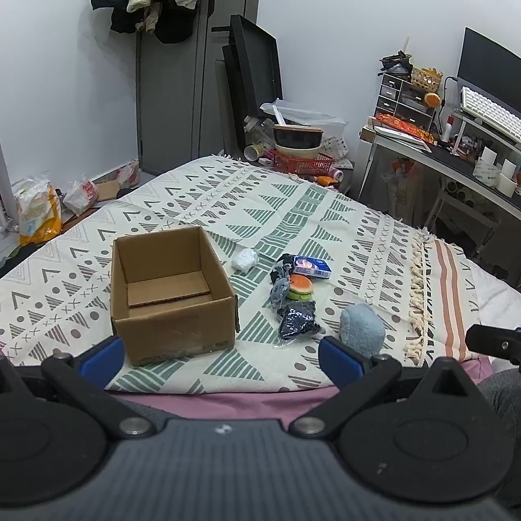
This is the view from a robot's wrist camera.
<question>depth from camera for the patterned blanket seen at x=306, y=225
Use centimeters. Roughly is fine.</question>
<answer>70 centimeters</answer>
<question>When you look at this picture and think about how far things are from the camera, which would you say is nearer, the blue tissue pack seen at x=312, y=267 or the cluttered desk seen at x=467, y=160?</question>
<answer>the blue tissue pack</answer>
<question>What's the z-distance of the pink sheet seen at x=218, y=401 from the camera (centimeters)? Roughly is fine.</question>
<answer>36 centimeters</answer>
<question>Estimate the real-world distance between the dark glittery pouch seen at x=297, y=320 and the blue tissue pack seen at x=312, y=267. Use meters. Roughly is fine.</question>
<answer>0.12 meters</answer>
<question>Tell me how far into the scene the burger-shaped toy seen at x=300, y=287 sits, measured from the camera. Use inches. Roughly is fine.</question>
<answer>19 inches</answer>
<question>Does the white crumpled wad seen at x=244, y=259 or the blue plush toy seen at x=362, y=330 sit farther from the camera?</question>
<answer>the white crumpled wad</answer>
